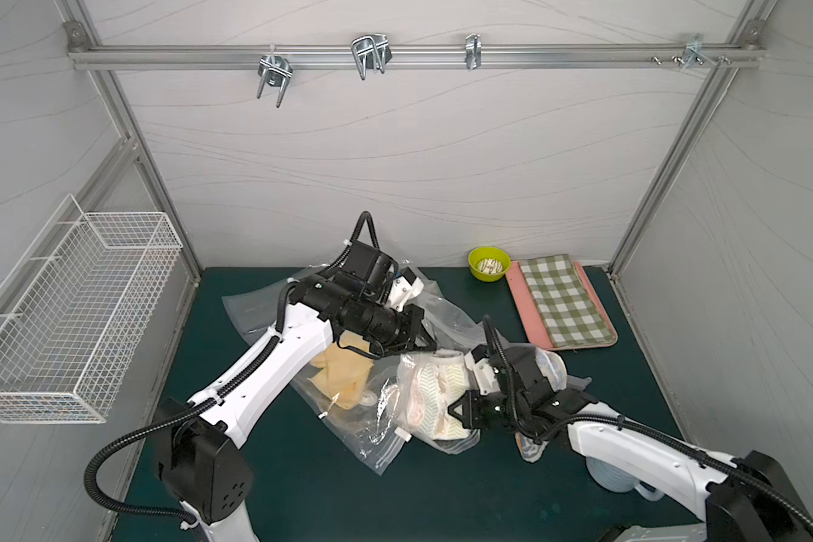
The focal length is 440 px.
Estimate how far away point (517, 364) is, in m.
0.67
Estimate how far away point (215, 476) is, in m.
0.44
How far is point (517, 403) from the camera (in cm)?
66.7
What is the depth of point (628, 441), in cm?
53.8
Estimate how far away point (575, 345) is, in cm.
106.2
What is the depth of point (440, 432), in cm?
84.2
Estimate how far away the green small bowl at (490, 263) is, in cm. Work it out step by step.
Endpoints: (468, 263), (513, 263)
Actual size ≈ 12.0 cm
Apparent size = 513 − 468 = 45 px
Distance from the camera = focal length × actual size ÷ apparent size = 440 × 12.0 ÷ 45 = 117.3 cm
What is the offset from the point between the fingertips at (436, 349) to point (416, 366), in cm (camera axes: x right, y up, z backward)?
-3.7, -2.5, 4.0
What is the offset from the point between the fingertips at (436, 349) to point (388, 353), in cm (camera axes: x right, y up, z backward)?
-8.2, -0.4, 4.2
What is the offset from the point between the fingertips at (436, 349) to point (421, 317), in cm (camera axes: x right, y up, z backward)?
-3.1, 5.5, 7.2
